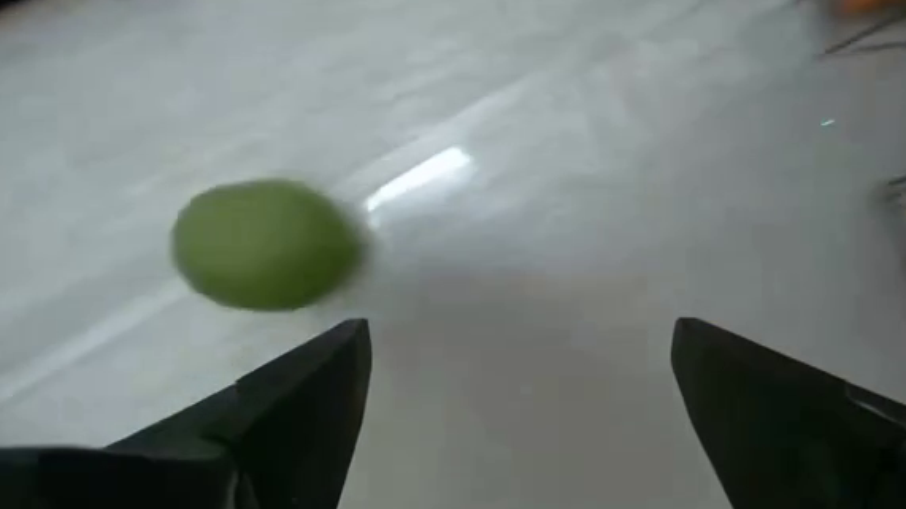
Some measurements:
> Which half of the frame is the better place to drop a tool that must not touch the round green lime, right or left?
right
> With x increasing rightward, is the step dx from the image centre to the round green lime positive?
no
